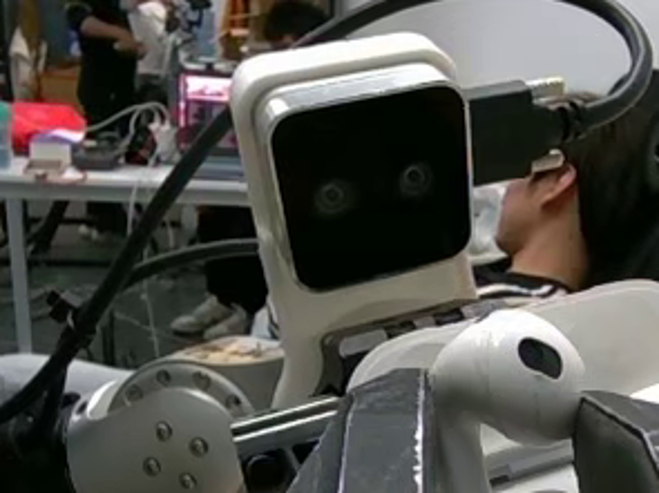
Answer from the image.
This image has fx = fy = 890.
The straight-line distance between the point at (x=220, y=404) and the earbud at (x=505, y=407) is 7 inches.
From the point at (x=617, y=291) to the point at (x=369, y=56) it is 3 inches.
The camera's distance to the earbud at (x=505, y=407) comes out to 4 inches.
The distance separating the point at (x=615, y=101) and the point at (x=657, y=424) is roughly 6 inches.
